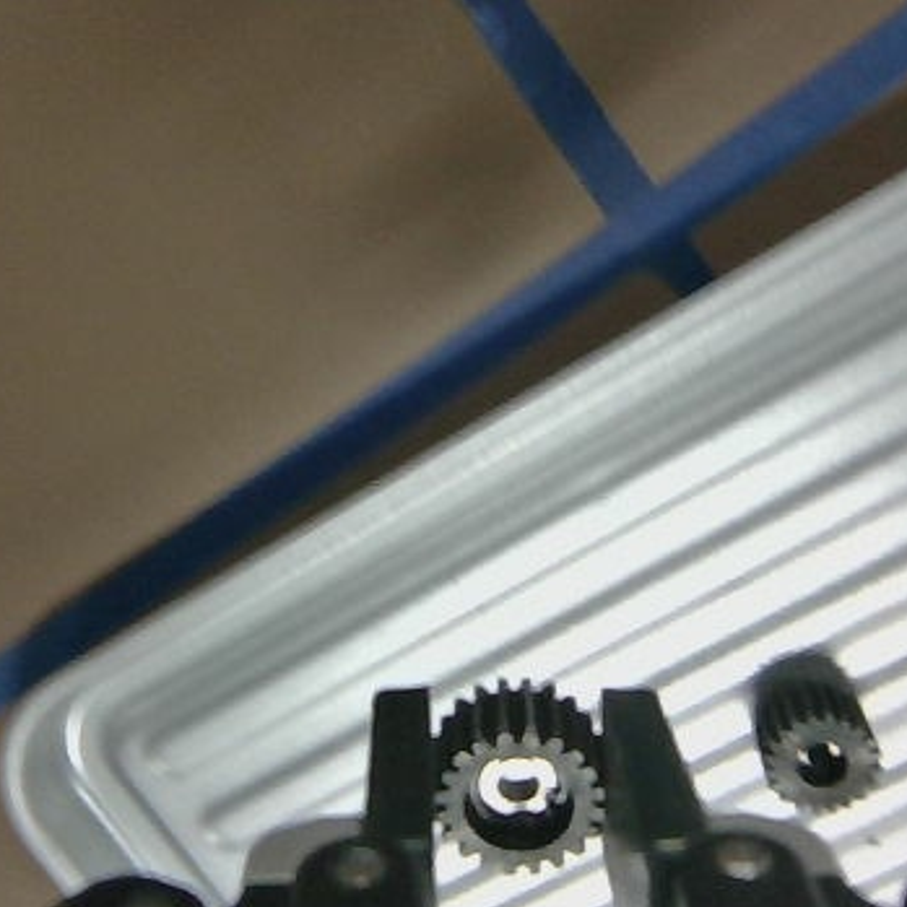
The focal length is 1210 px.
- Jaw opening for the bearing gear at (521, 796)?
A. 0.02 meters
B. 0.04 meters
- A. 0.02 meters
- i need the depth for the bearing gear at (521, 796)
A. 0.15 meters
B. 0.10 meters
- A. 0.15 meters
